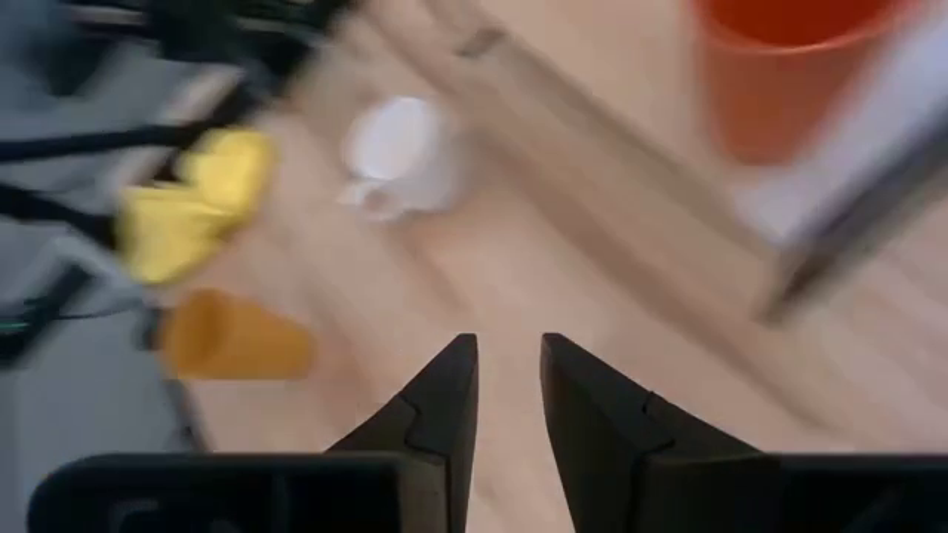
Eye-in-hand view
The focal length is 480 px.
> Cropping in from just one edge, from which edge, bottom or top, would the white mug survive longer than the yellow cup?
bottom
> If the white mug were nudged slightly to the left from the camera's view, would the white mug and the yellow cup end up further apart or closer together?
closer together
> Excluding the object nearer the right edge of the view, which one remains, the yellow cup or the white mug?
the yellow cup
